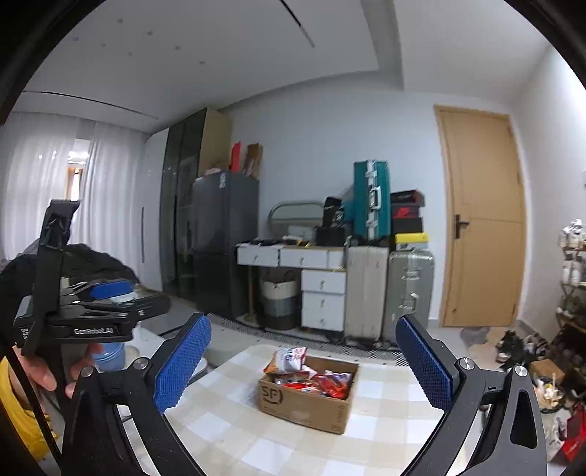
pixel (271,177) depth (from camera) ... 2.4 m
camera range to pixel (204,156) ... 2.2 m
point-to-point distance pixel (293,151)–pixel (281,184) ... 0.4 m
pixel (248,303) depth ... 2.2 m
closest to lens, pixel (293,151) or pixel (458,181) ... pixel (458,181)
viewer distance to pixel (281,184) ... 2.3 m
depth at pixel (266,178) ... 2.4 m
